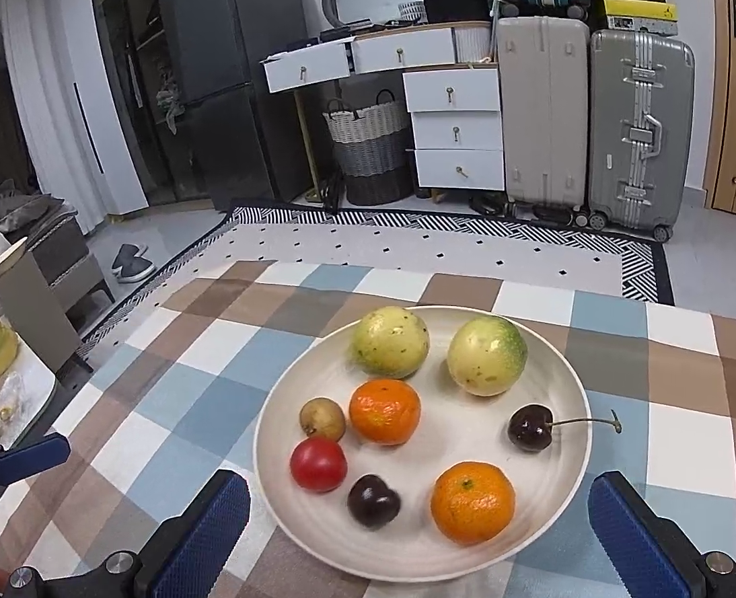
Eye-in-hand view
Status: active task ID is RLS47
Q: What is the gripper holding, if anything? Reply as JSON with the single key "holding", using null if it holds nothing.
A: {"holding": null}
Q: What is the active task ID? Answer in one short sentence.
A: The active task ID is RLS47.
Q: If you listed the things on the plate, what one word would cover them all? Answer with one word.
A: Fruit
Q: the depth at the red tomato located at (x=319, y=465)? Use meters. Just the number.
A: 0.26
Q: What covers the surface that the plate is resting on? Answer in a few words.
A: A checked cloth in brown, blue and white
